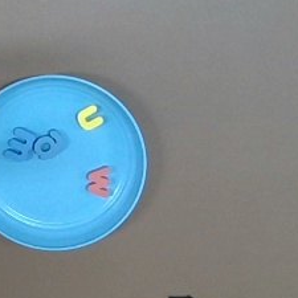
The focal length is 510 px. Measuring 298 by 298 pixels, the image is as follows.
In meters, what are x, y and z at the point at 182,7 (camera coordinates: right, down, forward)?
(0.033, -0.147, 0.539)

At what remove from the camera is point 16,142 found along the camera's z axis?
546 millimetres

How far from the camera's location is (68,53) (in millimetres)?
535

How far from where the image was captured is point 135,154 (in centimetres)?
56.7

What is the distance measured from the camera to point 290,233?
63.4 cm

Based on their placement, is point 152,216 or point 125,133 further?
point 152,216

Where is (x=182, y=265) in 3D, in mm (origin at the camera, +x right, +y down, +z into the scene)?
(36, 136, 628)

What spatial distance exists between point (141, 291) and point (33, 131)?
0.236 meters

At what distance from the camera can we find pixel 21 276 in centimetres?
60.5

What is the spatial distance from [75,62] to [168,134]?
0.423ft

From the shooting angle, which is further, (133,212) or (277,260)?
(277,260)

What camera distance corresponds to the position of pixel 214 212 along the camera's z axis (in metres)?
0.614

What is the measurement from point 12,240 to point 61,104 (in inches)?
6.41

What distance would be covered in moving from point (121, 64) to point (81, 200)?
160 millimetres

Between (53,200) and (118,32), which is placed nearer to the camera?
(118,32)

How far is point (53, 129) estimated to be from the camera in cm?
55.2

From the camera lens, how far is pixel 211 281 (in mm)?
640
